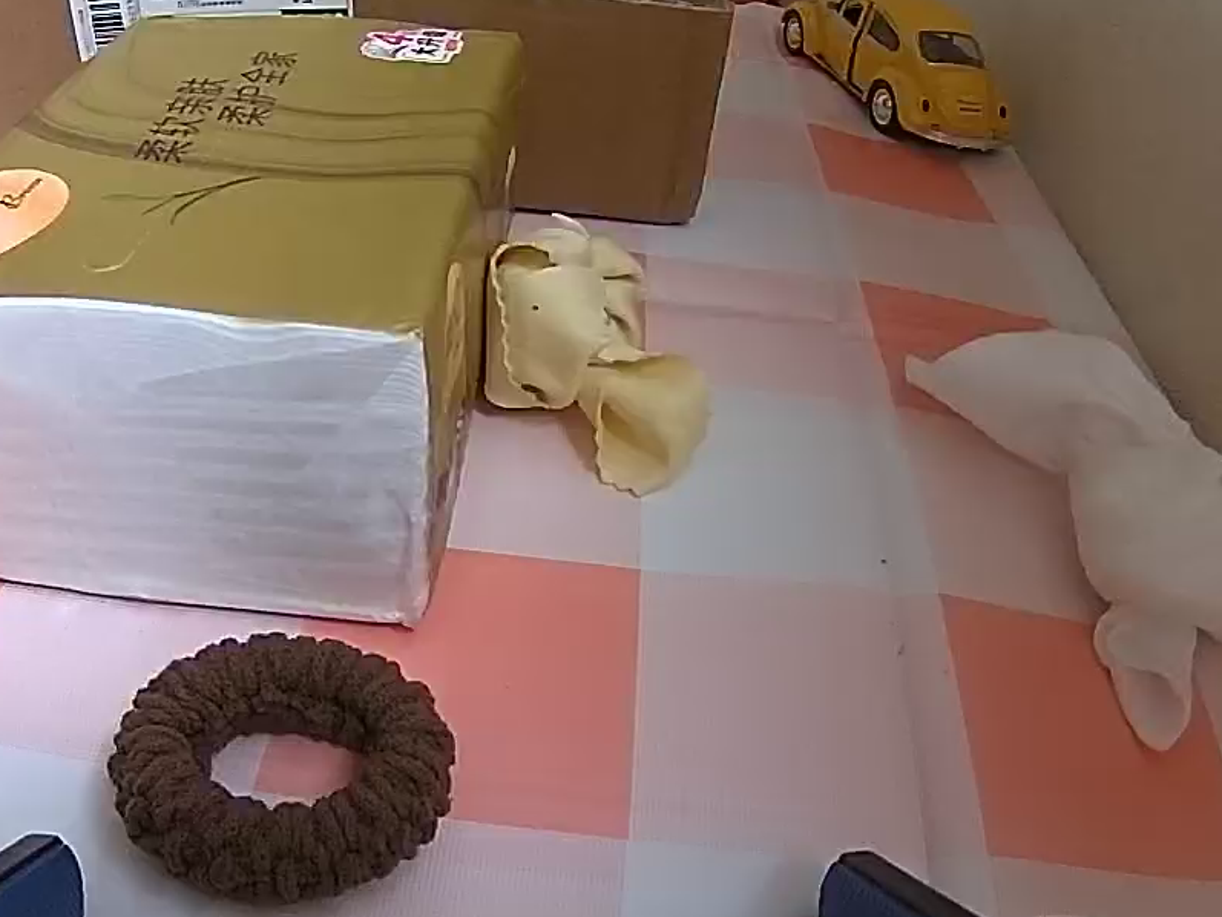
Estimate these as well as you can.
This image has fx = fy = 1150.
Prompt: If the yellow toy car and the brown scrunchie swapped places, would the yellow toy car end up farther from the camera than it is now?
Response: no

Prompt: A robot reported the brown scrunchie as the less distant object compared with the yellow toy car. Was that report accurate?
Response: yes

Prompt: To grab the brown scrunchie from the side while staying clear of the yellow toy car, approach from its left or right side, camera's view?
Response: left

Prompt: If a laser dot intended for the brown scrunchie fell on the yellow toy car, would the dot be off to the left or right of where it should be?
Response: right

